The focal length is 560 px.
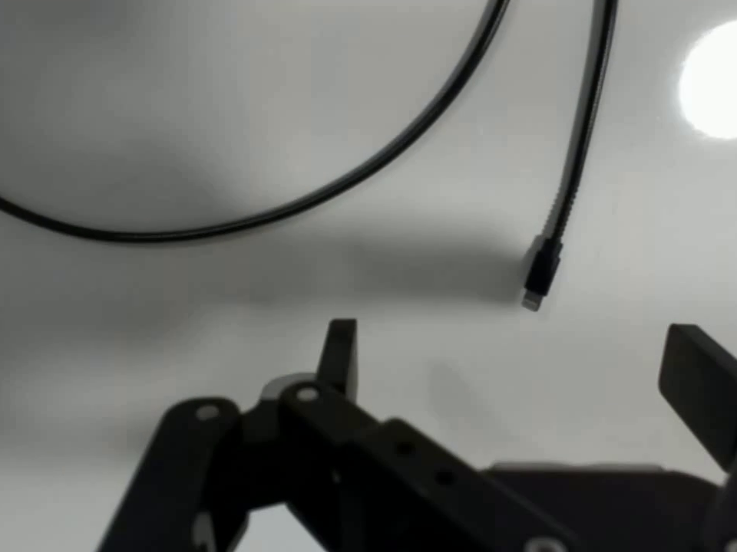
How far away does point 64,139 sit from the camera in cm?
18.4

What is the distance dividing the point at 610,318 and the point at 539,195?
2.28 inches

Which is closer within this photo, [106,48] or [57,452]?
[106,48]

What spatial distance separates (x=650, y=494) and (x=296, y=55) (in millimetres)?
150

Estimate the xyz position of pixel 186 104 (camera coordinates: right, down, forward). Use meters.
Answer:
(-0.056, -0.053, 0.180)

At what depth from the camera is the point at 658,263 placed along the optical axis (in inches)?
7.81

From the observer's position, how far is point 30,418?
0.224 metres

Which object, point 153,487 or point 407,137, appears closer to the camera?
point 153,487

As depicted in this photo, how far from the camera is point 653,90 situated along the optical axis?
0.176 m

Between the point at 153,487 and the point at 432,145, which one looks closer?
the point at 153,487

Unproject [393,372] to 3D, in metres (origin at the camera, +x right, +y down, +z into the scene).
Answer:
(0.010, 0.037, 0.216)

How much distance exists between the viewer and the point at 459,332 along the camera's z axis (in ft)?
0.688

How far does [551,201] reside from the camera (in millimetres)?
190

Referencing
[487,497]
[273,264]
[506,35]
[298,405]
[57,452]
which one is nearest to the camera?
[487,497]

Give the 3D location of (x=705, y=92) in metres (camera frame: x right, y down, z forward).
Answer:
(0.110, -0.060, 0.176)

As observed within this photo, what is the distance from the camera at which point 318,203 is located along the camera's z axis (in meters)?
0.190

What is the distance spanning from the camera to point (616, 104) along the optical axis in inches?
7.00

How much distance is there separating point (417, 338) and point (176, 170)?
0.333 feet

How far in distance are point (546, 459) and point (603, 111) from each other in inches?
5.59

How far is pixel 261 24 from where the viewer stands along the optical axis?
0.171 metres

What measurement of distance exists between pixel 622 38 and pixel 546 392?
13.1 cm

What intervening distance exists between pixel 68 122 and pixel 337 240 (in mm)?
90

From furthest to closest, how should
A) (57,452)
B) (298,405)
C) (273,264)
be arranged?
(57,452) > (273,264) > (298,405)
